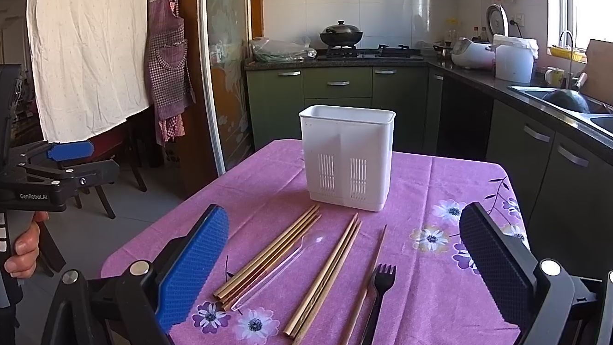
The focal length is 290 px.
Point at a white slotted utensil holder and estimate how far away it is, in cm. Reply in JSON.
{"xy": [346, 157], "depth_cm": 43.1}
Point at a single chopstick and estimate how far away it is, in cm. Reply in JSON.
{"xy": [362, 292], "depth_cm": 29.5}
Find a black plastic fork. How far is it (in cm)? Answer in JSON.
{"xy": [374, 315], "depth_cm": 26.4}
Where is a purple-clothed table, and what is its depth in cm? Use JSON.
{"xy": [417, 329], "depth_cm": 24.0}
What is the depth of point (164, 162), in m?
2.12
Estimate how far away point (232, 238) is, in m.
0.39
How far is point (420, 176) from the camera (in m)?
0.56
